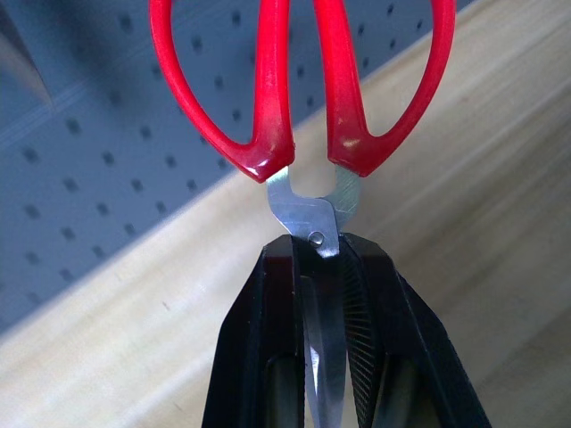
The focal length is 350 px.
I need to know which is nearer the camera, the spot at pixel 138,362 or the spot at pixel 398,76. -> Should be the spot at pixel 138,362.
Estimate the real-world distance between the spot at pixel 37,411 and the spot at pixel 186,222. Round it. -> I get 14 cm.
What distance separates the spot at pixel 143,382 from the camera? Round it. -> About 20 cm.
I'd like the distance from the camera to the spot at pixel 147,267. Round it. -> I'd estimate 23 cm.
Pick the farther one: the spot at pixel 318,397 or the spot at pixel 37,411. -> The spot at pixel 37,411 is deeper.
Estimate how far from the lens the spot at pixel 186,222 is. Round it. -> 24 cm from the camera.
